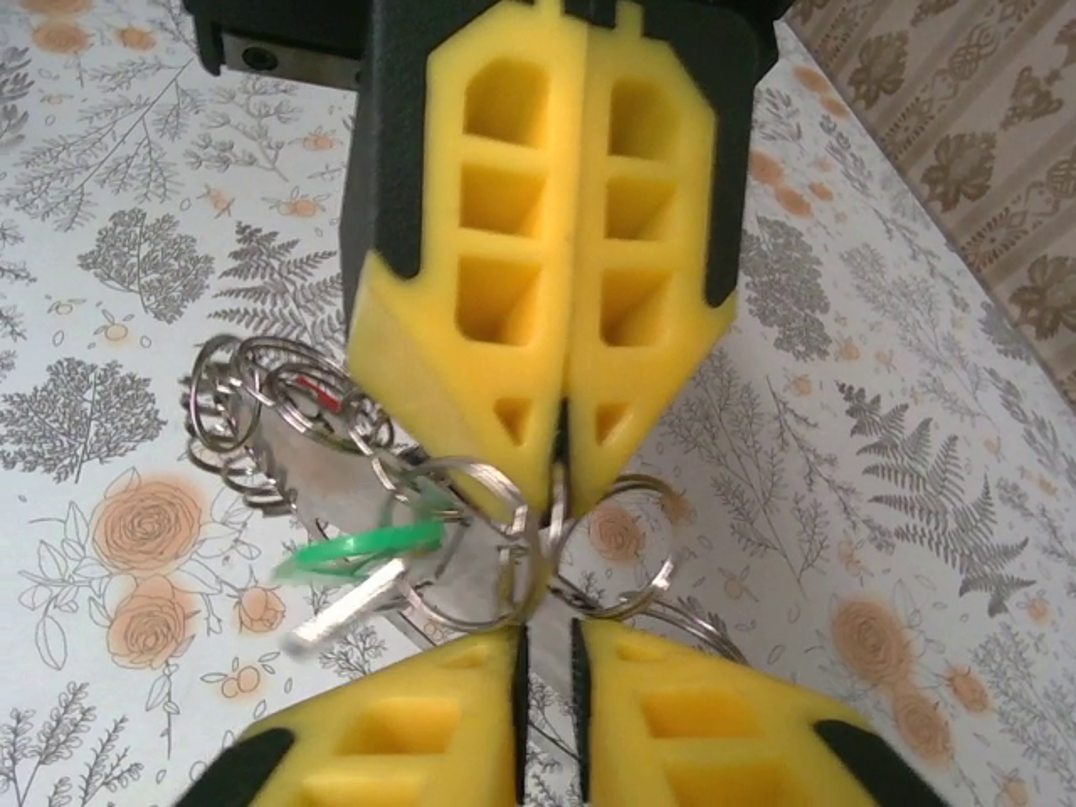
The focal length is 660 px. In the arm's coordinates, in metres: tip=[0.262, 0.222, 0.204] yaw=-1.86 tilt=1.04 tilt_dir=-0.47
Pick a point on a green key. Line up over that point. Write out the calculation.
Green key: pixel (362, 547)
Going straight down, the gripper lands at: (397, 760)
Gap right in the picture ≈ -0.028 m
Gap up in the picture ≈ 0.018 m
Picture right, in the arm's axes = (cos(yaw), sin(yaw)) = (cos(-1.86), sin(-1.86)) = (-0.285, -0.958)
Picture up, in the arm's axes = (-sin(yaw), cos(yaw)) = (0.958, -0.285)
Move = gap right * picture right + gap up * picture up = -0.028 * (-0.285, -0.958) + 0.018 * (0.958, -0.285) = (0.025, 0.022) m
New position = tip + move = (0.262, 0.222) + (0.025, 0.022) = (0.287, 0.244) m
Length of the move = sqrt(0.025^2 + 0.022^2) = 0.033 m
Already lined up (within 0.02 m)? 0.033 >= 0.02, so no
